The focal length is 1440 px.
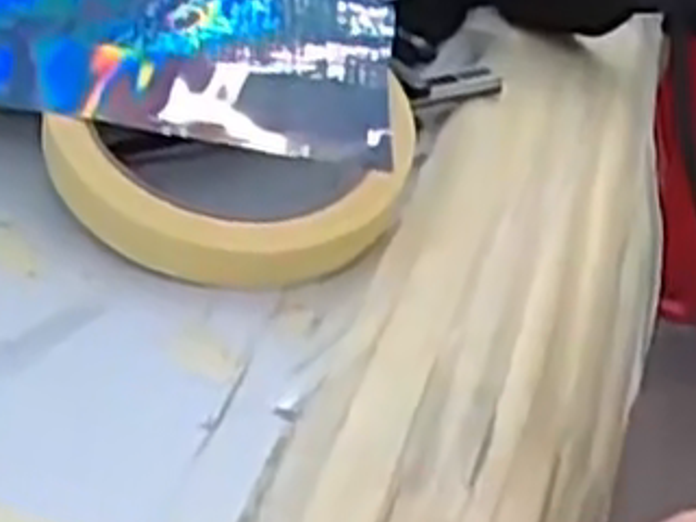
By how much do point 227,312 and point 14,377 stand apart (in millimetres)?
58

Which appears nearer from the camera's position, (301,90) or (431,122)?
(301,90)

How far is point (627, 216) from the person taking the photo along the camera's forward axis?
412 millimetres

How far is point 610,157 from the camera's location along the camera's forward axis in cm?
44.1

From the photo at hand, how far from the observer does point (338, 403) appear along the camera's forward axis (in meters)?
0.32

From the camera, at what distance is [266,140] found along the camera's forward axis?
1.245 feet

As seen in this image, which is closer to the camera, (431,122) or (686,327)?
(431,122)

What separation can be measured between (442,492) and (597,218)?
0.417 ft

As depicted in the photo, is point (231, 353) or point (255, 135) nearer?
point (231, 353)

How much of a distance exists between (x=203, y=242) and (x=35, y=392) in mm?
61

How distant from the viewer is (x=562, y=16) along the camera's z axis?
519 millimetres

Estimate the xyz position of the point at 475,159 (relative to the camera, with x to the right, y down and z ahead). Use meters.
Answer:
(0.037, -0.030, 0.424)

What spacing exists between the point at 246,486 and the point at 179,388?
0.04 metres

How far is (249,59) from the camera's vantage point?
0.39 meters

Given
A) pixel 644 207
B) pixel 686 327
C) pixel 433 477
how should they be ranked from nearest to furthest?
pixel 433 477 → pixel 644 207 → pixel 686 327

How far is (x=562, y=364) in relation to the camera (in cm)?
34.7

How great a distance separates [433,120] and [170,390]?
16.2cm

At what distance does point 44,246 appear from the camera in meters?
0.36

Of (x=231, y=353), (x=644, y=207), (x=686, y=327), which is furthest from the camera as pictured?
(x=686, y=327)

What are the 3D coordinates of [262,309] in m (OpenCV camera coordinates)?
(-0.021, 0.012, 0.354)

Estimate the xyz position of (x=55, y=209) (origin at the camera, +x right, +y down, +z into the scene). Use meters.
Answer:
(-0.076, -0.013, 0.369)

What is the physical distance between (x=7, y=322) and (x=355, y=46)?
13.0 cm

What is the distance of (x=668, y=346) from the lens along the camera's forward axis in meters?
1.81
